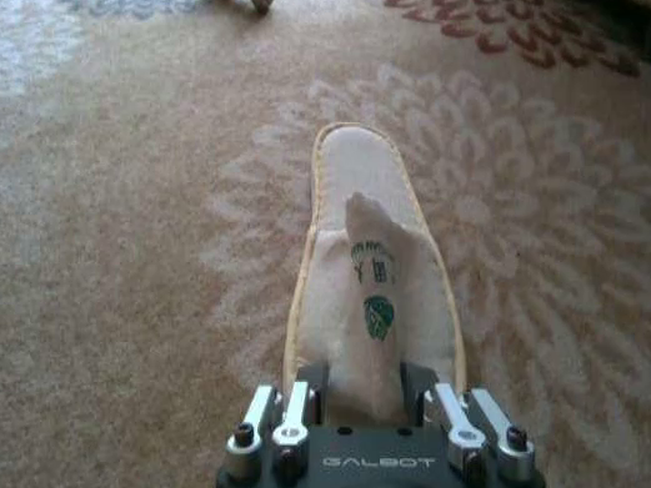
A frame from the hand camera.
1. Distance between the white slipper at x=371, y=253 and point x=88, y=313 please
A. 5.5 cm
B. 17.9 cm
C. 12.1 cm
D. 8.1 cm
B
2. Looking at this photo, what's the depth of the white slipper at x=371, y=253?
A. 22.3 cm
B. 55.2 cm
C. 35.1 cm
D. 86.9 cm
A
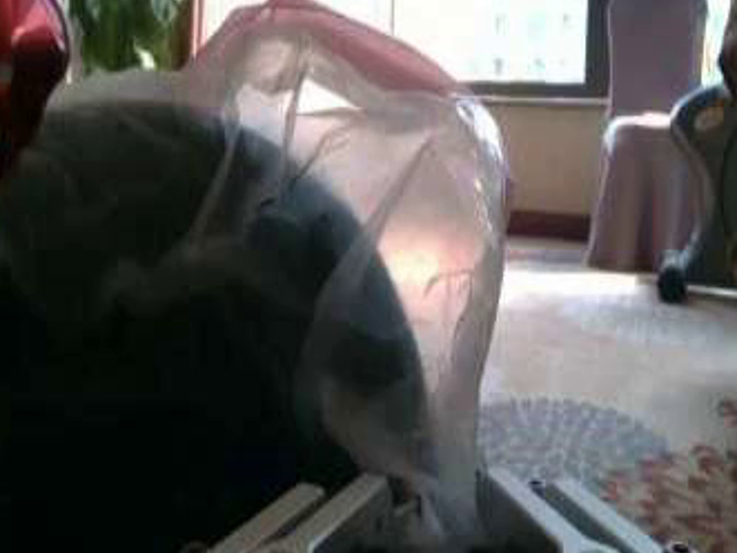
3. Distance between point x=466, y=326 and the bag at x=379, y=181 please
A. 1.0 cm
B. 0.5 cm
C. 4.0 cm
D. 2.0 cm
C
4. Looking at this photo, what's the depth of the bag at x=379, y=181?
A. 9.8 cm
B. 42.8 cm
C. 20.5 cm
D. 4.7 cm
C
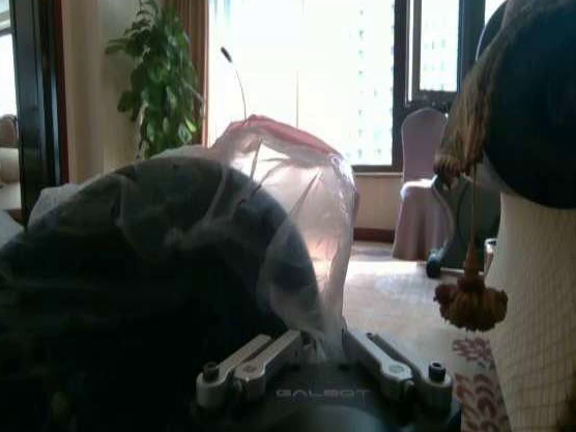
5. Distance between the trash bin at x=115, y=292 and the bunched whitish bag at x=301, y=199 please
A. 11.2 cm
B. 5.3 cm
A
6. Looking at this photo, what's the depth of point x=426, y=110?
A. 29.3 cm
B. 132.9 cm
C. 62.4 cm
D. 282.9 cm
D
